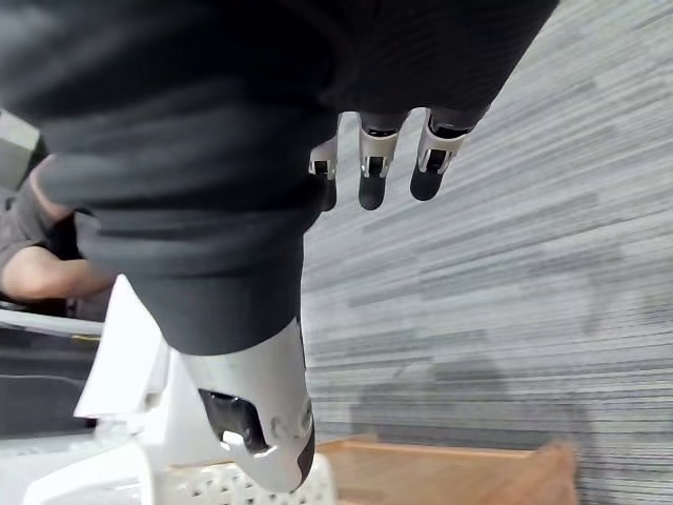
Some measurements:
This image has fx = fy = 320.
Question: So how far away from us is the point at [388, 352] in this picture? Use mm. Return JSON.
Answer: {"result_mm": 718}

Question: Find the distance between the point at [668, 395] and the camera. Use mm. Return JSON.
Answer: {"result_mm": 420}

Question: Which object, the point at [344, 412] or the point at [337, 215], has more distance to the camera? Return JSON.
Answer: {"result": "point at [337, 215]"}

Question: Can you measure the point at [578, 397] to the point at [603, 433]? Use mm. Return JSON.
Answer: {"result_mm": 54}

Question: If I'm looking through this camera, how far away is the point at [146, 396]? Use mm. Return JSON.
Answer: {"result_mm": 548}

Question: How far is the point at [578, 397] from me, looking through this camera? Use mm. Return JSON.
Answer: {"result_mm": 485}

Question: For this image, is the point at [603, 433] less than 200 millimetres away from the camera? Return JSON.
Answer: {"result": false}

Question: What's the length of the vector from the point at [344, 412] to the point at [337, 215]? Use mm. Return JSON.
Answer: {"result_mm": 535}

